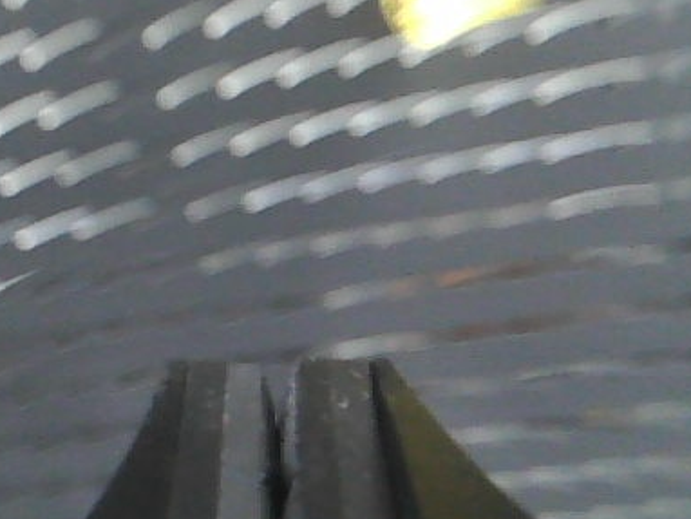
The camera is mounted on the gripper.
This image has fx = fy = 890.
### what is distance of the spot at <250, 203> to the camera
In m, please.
0.23 metres

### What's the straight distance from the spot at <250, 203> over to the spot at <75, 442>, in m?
0.09 metres

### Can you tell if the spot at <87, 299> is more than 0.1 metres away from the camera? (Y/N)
Y

